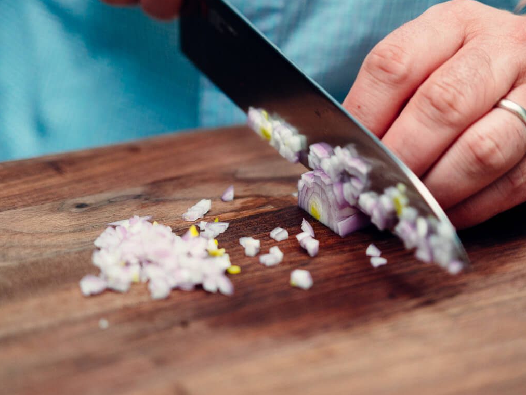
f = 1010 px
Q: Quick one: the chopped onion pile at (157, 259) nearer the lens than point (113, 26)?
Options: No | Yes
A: Yes
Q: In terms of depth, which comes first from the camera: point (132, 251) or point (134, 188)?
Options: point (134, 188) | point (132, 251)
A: point (132, 251)
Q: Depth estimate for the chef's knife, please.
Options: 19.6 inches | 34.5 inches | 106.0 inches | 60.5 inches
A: 19.6 inches
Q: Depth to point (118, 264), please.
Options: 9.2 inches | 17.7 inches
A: 17.7 inches
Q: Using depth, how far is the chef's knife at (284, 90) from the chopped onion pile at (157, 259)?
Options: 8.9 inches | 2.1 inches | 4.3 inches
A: 4.3 inches
